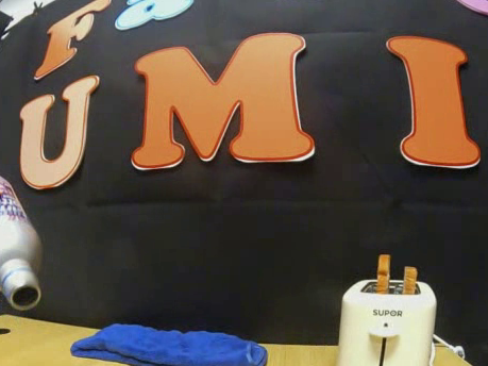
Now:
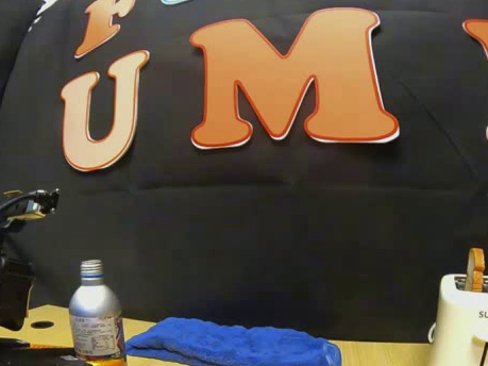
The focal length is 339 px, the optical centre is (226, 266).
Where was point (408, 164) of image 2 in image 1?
[325, 179]
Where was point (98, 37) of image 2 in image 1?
[56, 60]
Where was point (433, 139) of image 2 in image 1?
[348, 156]
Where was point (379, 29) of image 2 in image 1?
[304, 52]
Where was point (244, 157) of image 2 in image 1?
[176, 177]
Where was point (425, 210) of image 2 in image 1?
[340, 221]
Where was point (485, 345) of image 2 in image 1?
[382, 340]
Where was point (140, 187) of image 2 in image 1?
[88, 205]
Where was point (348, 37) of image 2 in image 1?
[274, 62]
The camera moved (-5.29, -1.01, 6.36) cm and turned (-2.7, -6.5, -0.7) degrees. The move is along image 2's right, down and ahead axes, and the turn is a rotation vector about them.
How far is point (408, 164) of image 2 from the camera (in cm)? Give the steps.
Same point in image 1: (325, 179)
Lens distortion: too large to triangulate
Depth by eye ~ 44.8 cm
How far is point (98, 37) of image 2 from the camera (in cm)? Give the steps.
Same point in image 1: (56, 60)
Lens distortion: too large to triangulate
Depth by eye ~ 68.8 cm
